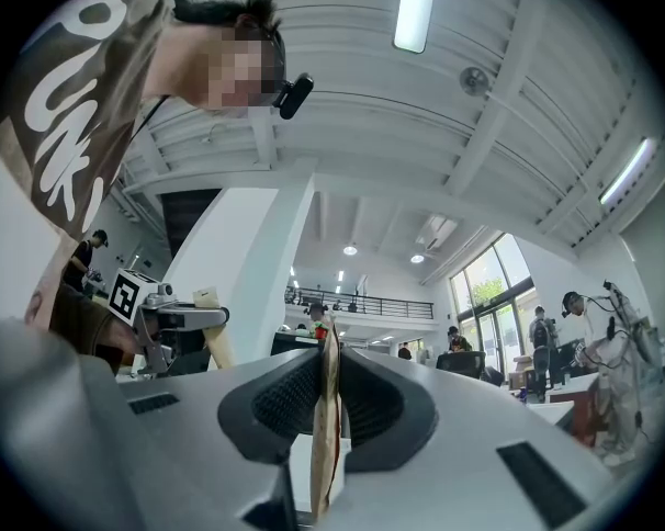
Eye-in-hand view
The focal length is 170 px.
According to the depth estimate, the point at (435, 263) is 6.62 meters from the camera.
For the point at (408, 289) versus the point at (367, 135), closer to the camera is the point at (367, 135).
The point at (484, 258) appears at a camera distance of 4.61 meters.
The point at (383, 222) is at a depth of 6.44 meters.
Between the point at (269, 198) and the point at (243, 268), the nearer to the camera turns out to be the point at (243, 268).
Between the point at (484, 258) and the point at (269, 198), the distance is 6.68 meters.
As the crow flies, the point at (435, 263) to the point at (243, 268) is 7.63 meters.
